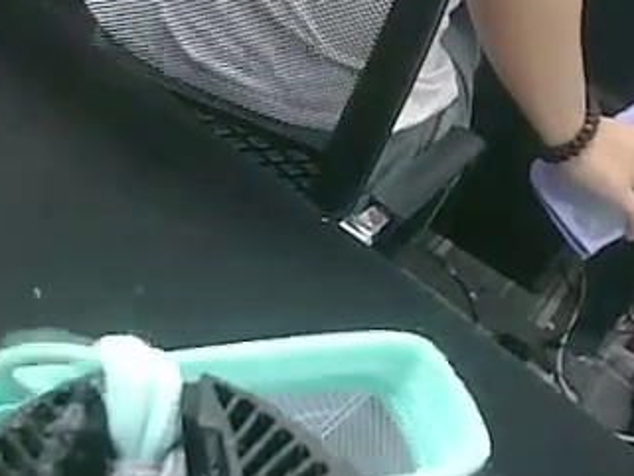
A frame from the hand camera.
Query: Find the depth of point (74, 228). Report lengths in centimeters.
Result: I'd estimate 43.6 cm.
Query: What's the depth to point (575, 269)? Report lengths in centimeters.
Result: I'd say 141.3 cm.
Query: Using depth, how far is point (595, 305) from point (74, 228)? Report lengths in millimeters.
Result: I'd say 1167 mm.
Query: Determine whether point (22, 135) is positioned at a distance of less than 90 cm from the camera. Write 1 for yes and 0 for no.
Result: 1
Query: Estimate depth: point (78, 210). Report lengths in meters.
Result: It's 0.446 m away.
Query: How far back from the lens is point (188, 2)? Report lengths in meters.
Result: The camera is 0.605 m from point (188, 2).
